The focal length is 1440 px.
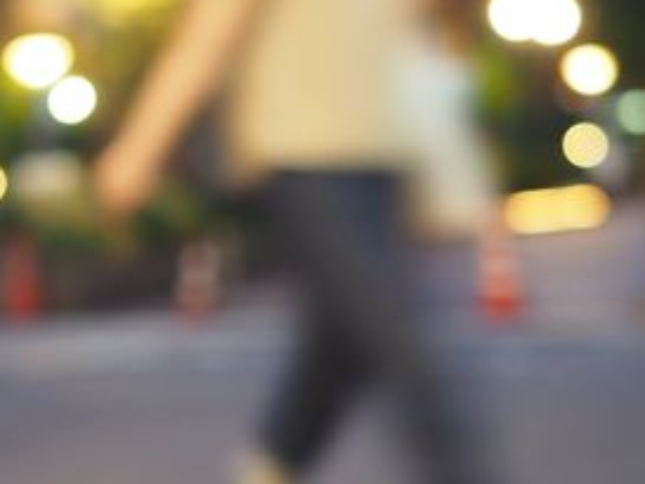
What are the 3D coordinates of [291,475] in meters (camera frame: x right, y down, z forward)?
(-0.06, 0.46, 2.86)

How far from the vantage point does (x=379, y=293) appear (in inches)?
102

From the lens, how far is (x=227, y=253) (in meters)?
16.9

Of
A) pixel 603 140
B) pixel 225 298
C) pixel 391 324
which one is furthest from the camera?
pixel 603 140

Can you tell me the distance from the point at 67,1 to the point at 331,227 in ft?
46.3

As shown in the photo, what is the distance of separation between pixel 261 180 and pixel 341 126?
8.5 inches

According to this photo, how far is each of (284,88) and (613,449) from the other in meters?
2.56

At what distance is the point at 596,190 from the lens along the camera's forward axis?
30.2m

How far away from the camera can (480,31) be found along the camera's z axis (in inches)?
788

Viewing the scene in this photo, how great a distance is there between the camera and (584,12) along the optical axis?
17.1 meters

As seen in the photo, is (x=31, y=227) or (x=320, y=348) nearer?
(x=320, y=348)

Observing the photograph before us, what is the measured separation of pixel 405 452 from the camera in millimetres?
2542

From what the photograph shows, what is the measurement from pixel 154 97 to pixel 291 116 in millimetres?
268

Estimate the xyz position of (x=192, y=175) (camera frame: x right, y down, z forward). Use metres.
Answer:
(-2.20, -1.12, 24.34)

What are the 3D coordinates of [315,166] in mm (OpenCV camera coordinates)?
(-13, -139, 2652)

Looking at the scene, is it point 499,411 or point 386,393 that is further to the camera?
point 499,411

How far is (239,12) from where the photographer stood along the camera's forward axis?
271 centimetres

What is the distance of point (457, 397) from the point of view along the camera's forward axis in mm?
2503

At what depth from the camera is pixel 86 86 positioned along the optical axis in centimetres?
1791

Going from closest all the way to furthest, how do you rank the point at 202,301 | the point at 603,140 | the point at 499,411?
the point at 499,411 → the point at 202,301 → the point at 603,140

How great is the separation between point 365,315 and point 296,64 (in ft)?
1.63

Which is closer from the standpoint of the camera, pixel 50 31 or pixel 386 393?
pixel 386 393

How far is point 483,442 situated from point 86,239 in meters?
13.9
